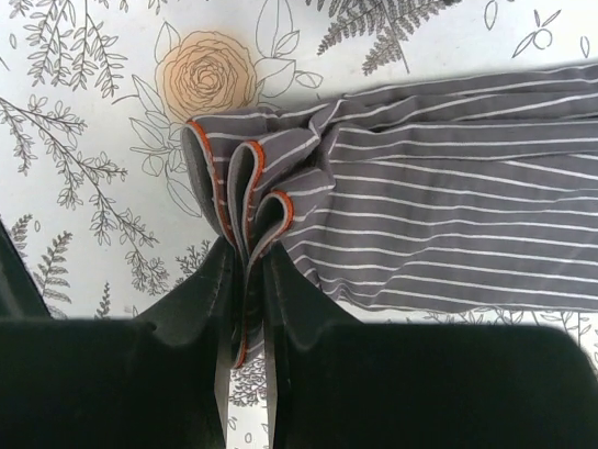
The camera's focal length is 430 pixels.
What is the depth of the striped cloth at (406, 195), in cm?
16.9
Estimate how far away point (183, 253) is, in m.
0.188
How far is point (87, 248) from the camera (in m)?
0.193
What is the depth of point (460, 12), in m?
0.157
